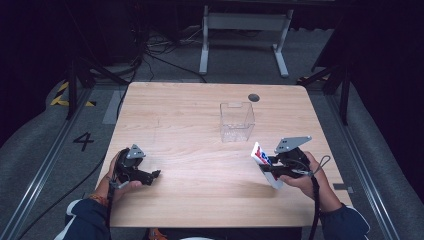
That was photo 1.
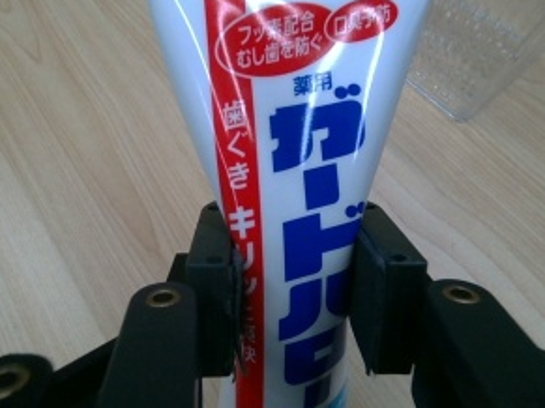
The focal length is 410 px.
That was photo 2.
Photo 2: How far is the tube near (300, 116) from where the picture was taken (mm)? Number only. 71
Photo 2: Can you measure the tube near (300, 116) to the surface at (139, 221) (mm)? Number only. 149
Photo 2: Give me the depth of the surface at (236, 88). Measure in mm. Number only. 67
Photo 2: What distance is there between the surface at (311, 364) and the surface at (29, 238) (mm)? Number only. 165
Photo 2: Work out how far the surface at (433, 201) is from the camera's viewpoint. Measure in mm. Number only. 211
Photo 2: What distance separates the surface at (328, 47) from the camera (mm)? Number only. 67
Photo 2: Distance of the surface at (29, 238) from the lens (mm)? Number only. 194
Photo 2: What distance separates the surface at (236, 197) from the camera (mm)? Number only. 75
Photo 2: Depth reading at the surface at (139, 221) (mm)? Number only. 200
